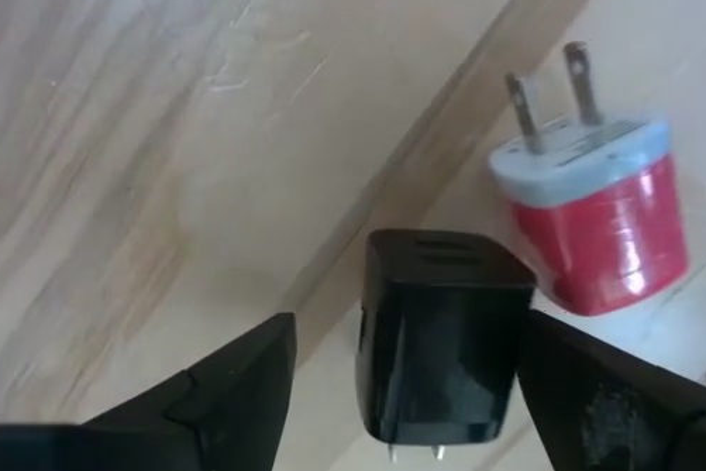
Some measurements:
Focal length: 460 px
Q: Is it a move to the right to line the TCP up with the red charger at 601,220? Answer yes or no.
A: yes
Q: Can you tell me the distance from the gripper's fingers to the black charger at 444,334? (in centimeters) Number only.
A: 1.8
